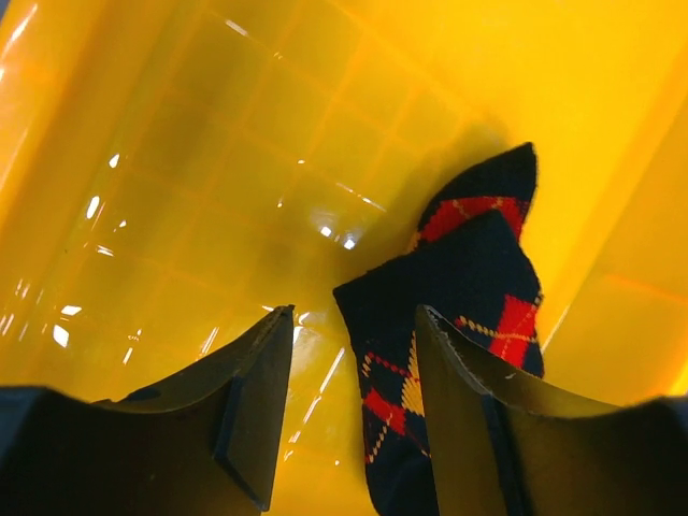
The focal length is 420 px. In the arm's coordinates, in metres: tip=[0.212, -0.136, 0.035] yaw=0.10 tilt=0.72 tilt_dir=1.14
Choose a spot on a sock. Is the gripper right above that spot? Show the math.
Sock: at (473, 290)
Spot straight below the gripper: (344, 305)
Error right in the image ≈ 0.041 m
Error up in the image ≈ 0.008 m
Image right, in the arm's axes = (cos(yaw), sin(yaw)) = (cos(0.10), sin(0.10)) = (0.995, 0.100)
Image up, in the arm's axes = (-sin(yaw), cos(yaw)) = (-0.100, 0.995)
Move = error right * image right + error up * image up = 0.041 * (0.995, 0.100) + 0.008 * (-0.100, 0.995) = (0.040, 0.012) m
New position = tip + move = (0.212, -0.136) + (0.040, 0.012) = (0.252, -0.124) m
Distance to move = sqrt(0.040^2 + 0.012^2) = 0.042 m
Lined up (within 0.02 m)? 0.042 >= 0.02, so no
